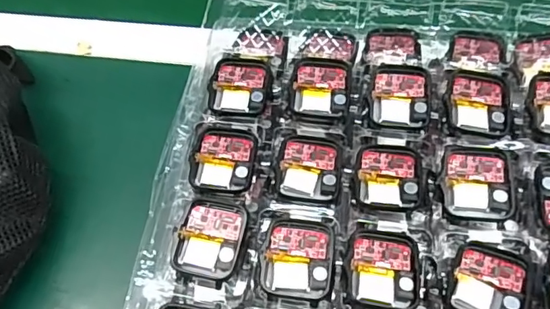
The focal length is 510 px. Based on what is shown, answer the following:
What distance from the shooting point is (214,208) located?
0.285 m

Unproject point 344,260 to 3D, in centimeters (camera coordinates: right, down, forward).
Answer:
(3.7, 5.6, 27.0)

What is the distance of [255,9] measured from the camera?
1.200ft

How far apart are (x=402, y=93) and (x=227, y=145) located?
11.4cm

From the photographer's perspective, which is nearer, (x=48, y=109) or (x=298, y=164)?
(x=298, y=164)

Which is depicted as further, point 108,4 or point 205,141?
point 108,4

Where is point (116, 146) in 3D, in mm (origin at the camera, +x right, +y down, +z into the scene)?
(-124, -6, 401)

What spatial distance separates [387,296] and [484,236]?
0.071 m

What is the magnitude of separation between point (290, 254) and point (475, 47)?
0.641 ft

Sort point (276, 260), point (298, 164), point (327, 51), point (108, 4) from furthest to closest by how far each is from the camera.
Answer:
point (108, 4)
point (327, 51)
point (298, 164)
point (276, 260)

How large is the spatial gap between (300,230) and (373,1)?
0.176 m

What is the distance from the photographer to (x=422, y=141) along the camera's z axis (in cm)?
32.1

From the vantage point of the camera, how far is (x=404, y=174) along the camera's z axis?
29.8cm

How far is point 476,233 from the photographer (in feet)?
0.953

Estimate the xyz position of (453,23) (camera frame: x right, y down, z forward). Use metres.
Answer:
(0.122, -0.090, 0.353)

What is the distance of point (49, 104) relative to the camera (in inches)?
16.22

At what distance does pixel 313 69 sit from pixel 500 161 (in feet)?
0.408

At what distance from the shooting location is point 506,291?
0.258 metres

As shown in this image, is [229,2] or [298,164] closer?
[298,164]

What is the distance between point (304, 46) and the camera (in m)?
0.358

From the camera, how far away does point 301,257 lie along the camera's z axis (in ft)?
0.902

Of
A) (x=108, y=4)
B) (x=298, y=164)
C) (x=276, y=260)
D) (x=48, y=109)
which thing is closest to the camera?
(x=276, y=260)

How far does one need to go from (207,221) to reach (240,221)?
0.019 m
